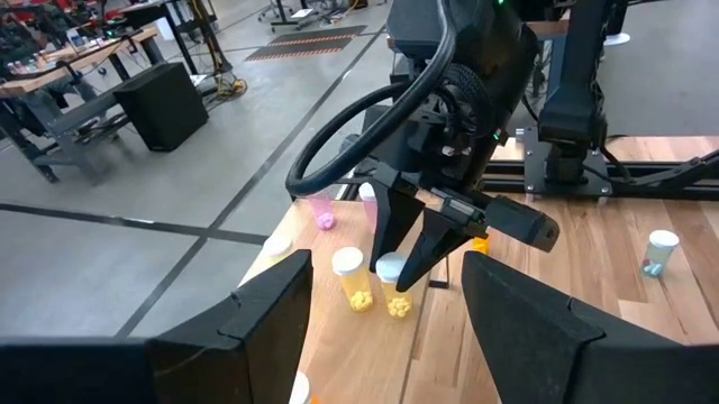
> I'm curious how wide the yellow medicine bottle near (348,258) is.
approximately 0.024m
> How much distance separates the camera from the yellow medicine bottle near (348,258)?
approximately 0.304m
